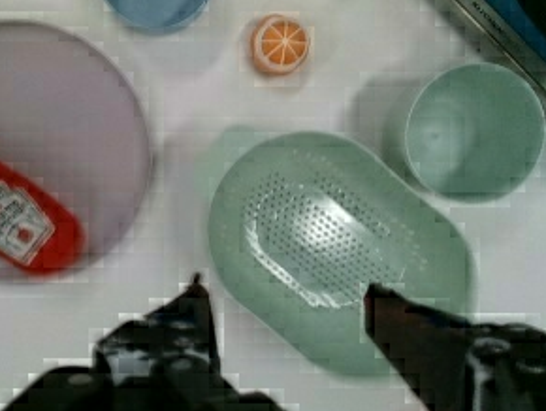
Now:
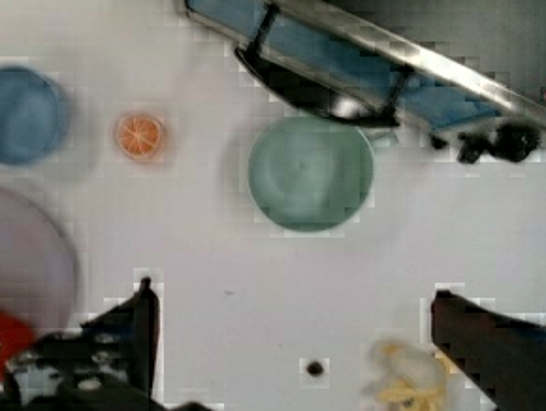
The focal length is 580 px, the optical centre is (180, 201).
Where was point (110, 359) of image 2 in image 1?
on the gripper
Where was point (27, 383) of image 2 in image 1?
on the gripper
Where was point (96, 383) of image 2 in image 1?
on the gripper
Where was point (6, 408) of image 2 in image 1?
on the gripper
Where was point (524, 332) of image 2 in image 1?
on the gripper
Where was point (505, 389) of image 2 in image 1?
on the gripper
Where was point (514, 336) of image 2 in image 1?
on the gripper
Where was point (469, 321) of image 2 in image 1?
on the gripper
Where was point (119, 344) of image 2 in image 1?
on the gripper
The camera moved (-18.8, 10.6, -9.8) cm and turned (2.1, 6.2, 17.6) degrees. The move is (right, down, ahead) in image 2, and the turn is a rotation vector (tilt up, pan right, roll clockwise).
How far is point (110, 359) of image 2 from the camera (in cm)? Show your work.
Match in image 1: it moves with the camera, so can't triangulate
Estimated depth ~ 11.4 cm
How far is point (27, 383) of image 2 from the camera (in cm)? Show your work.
Match in image 1: it moves with the camera, so can't triangulate
Estimated depth ~ 10.6 cm
